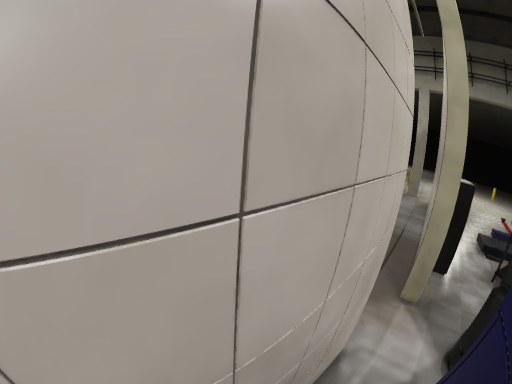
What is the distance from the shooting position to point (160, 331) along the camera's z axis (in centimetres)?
11.3

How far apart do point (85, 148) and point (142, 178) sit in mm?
30

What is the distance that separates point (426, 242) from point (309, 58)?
160.2cm

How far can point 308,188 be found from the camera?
189 millimetres

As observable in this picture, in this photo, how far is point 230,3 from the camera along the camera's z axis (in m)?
0.091

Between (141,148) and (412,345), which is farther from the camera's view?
(412,345)

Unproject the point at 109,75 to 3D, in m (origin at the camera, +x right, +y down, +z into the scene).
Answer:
(-0.060, -0.048, 0.067)

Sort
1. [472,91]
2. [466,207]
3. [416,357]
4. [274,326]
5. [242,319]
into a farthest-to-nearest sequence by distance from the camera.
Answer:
[472,91] > [466,207] > [416,357] > [274,326] > [242,319]

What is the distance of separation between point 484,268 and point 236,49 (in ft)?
10.661

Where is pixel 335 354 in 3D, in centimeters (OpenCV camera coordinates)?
(38.2, 78.0, 79.4)

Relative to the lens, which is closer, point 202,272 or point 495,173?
point 202,272

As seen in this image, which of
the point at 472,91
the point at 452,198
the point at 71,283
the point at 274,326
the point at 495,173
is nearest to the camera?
the point at 71,283

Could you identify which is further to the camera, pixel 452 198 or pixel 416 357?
pixel 452 198

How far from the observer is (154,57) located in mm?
77

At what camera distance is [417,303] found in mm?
1214

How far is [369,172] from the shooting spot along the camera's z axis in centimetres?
31.0

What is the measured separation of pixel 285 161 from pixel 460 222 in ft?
7.468

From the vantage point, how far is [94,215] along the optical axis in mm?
77

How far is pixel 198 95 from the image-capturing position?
0.098 m

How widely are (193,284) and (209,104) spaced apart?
0.106 meters

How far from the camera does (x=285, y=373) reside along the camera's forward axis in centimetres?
33.2

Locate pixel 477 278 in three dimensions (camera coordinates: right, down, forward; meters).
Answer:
(2.381, 0.930, 1.331)

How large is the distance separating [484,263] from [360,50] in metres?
3.278
